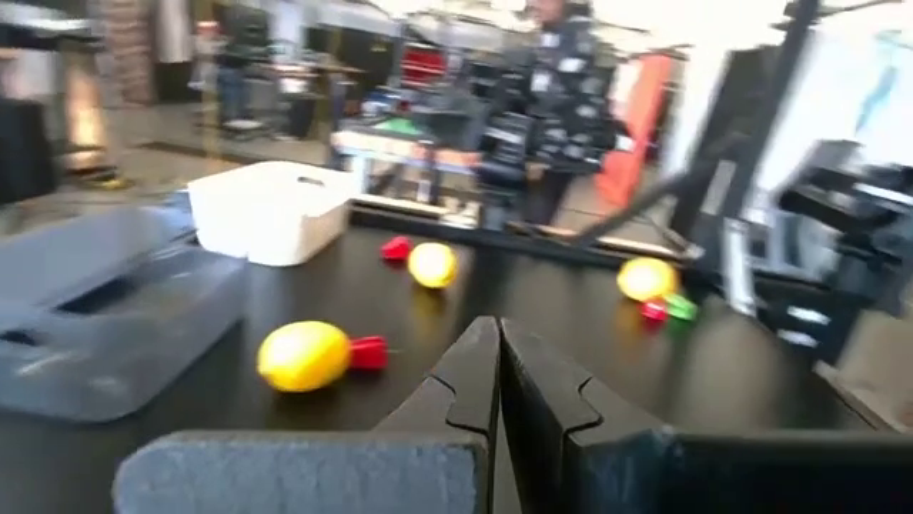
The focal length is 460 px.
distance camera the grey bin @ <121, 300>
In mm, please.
420
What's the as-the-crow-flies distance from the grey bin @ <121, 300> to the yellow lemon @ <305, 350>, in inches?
8.8
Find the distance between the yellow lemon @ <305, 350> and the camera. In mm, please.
328
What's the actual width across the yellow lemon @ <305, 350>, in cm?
6.6
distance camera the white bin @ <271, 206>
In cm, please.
51.6
